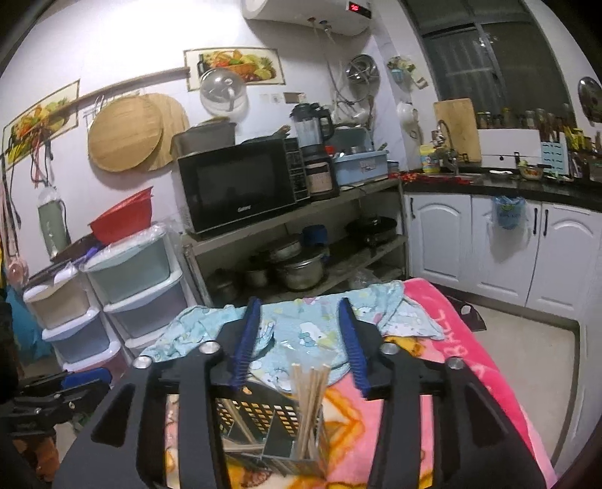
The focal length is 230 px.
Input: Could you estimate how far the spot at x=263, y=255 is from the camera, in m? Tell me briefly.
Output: In this image, the depth of the spot at x=263, y=255 is roughly 1.071 m.
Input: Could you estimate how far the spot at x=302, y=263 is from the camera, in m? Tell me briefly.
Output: In this image, the depth of the spot at x=302, y=263 is roughly 0.944 m.
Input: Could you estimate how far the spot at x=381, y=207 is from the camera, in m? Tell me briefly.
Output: In this image, the depth of the spot at x=381, y=207 is roughly 1.442 m.
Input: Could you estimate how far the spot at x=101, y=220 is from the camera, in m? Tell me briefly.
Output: In this image, the depth of the spot at x=101, y=220 is roughly 0.540 m.
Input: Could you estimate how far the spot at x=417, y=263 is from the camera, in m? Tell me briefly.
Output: In this image, the depth of the spot at x=417, y=263 is roughly 1.370 m.
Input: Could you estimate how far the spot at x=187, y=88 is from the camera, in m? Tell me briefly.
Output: In this image, the depth of the spot at x=187, y=88 is roughly 0.863 m.
